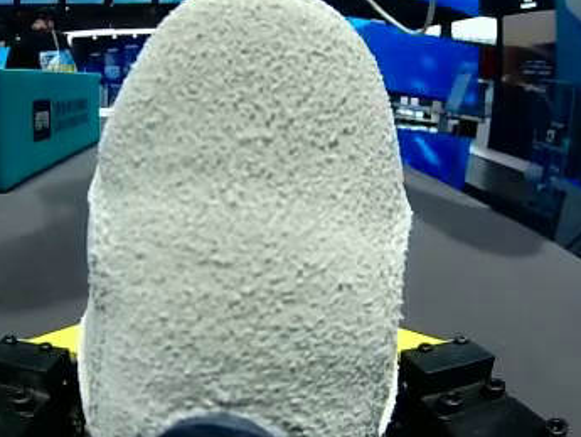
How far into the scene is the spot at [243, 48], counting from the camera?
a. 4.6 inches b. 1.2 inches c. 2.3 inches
c. 2.3 inches

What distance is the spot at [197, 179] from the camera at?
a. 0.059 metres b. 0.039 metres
a. 0.059 metres

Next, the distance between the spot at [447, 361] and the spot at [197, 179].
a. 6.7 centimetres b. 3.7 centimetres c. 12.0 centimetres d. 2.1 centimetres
a. 6.7 centimetres

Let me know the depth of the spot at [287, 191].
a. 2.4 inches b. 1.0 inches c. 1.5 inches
a. 2.4 inches

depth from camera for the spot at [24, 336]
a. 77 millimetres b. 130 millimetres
b. 130 millimetres

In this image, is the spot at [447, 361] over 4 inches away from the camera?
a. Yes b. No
b. No

